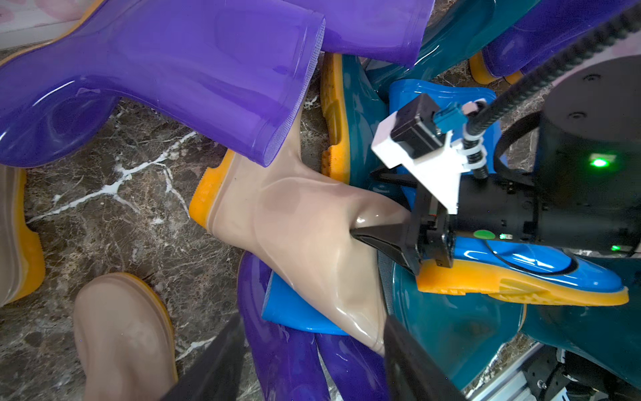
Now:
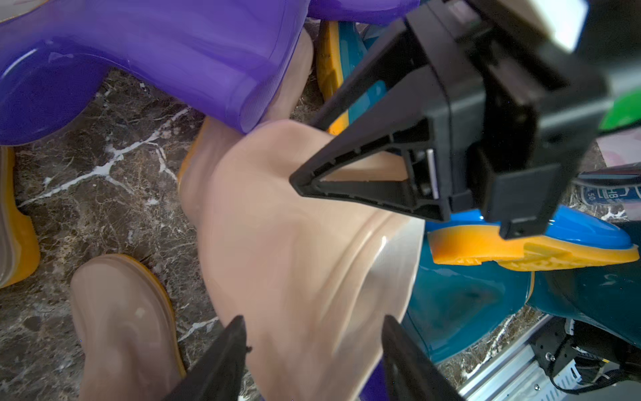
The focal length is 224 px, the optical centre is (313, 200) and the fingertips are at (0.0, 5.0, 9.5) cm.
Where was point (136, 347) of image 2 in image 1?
[136, 366]
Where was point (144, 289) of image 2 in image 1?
[146, 308]
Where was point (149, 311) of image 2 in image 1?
[150, 330]
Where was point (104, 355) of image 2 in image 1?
[105, 375]
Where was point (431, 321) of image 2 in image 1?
[436, 354]
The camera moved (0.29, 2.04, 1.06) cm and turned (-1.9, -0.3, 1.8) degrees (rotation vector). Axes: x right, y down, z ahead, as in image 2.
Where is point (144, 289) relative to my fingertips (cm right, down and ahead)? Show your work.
Match in image 1: (146, 308)
Lens distortion: small, but non-square pixels can throw off triangulation
Estimated depth ≈ 24.6 cm
Right of the camera ≈ -18.5 cm
Down from the camera ≈ 9.2 cm
Offset = (right, down, depth) - fingertips = (-18.5, 9.2, 24.6) - (0.0, 5.0, 9.5) = (-18.5, 4.2, 15.1) cm
Between the fingers? no
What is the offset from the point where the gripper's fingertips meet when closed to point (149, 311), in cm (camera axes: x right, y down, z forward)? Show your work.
Match in image 1: (150, 330)
Lens distortion: small, but non-square pixels can throw off triangulation
Estimated depth ≈ 24.4 cm
Right of the camera ≈ -17.8 cm
Down from the camera ≈ 11.4 cm
Offset = (right, down, depth) - fingertips = (-17.8, 11.4, 24.4) - (0.0, 5.0, 9.5) = (-17.8, 6.4, 14.9) cm
Between the fingers? no
